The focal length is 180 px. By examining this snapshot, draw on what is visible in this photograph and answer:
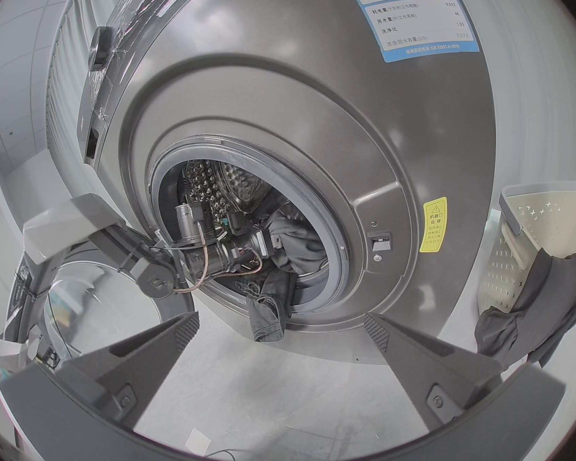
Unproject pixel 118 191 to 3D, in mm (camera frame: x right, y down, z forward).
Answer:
(-350, -78, 268)

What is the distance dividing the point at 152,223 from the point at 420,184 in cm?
42.8

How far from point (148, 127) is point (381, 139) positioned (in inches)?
9.56

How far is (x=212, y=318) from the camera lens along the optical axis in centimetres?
78.9

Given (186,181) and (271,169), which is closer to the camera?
(271,169)

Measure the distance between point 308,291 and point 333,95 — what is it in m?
0.29

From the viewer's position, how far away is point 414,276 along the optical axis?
0.17 m

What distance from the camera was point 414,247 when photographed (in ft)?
0.48

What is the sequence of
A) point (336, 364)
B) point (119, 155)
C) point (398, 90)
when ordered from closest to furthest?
point (398, 90) → point (119, 155) → point (336, 364)

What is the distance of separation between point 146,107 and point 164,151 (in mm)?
57

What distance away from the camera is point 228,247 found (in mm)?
255

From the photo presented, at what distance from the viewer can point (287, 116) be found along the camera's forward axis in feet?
0.38

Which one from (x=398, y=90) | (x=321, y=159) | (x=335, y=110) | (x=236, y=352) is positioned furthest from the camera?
(x=236, y=352)

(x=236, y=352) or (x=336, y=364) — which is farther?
(x=236, y=352)

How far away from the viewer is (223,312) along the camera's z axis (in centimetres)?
49.1

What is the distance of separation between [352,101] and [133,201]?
0.39m

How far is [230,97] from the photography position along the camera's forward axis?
11.5 centimetres

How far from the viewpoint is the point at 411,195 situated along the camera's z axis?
119mm

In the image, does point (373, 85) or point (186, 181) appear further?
point (186, 181)

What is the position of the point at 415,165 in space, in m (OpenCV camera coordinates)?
(0.089, -0.044, 0.104)

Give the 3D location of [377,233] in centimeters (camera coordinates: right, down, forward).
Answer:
(8.4, 0.4, 15.7)

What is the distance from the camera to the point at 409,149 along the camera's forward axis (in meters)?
0.10

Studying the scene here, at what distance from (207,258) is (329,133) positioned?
0.706 feet
